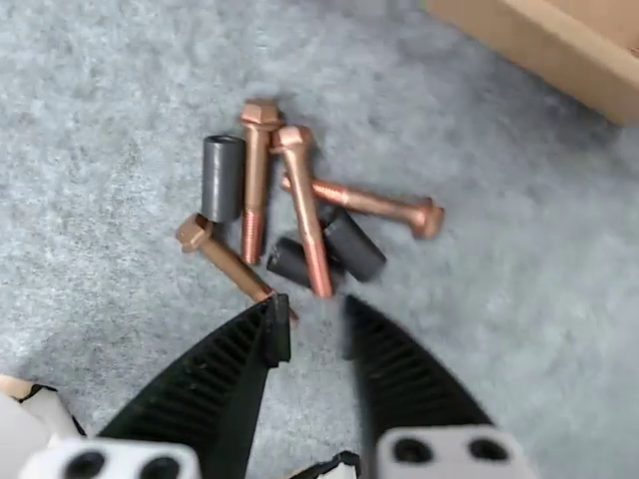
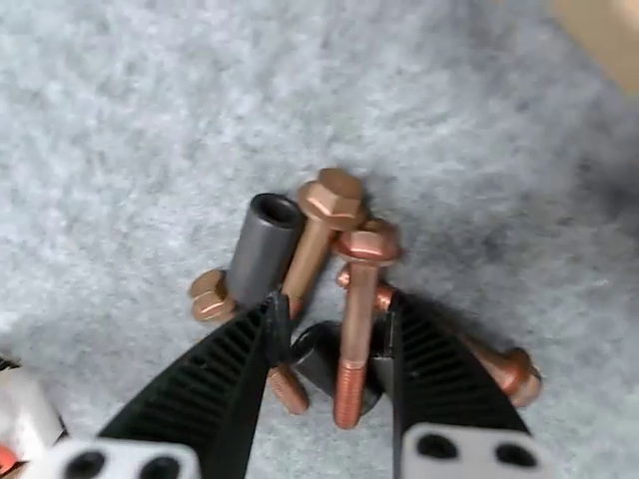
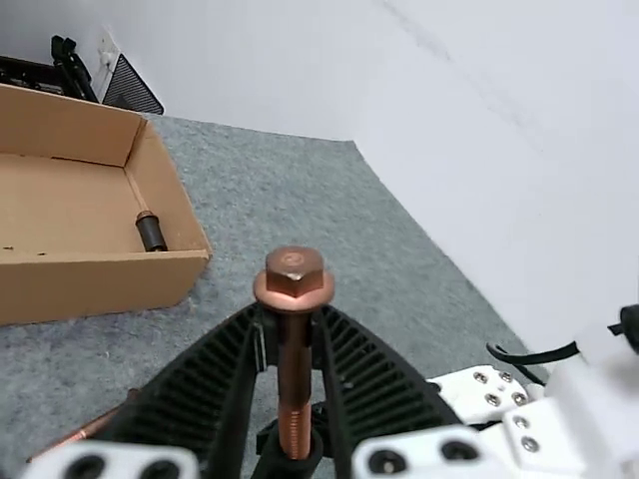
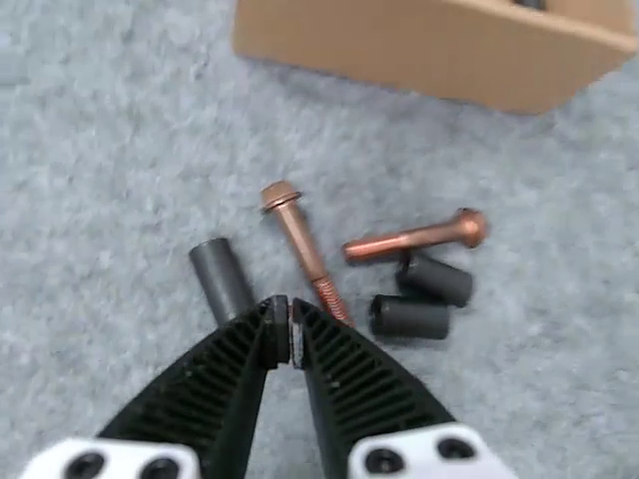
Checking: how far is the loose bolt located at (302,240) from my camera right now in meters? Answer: The distance between the lens and the loose bolt located at (302,240) is 0.185 m.
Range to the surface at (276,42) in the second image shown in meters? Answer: The distance from the camera to the surface at (276,42) in the second image shown is 0.112 m.
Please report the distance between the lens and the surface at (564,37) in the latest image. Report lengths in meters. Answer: From the lens, the surface at (564,37) in the latest image is about 0.185 m away.
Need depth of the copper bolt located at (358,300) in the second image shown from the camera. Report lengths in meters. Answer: Relative to the camera, the copper bolt located at (358,300) in the second image shown sits at a depth of 0.133 m.
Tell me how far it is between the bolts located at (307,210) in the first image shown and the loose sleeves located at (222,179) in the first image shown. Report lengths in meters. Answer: Between the bolts located at (307,210) in the first image shown and the loose sleeves located at (222,179) in the first image shown, the distance is 0.038 m.
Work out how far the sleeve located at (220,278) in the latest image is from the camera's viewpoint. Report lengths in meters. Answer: The sleeve located at (220,278) in the latest image has a depth from the camera of 0.172 m.
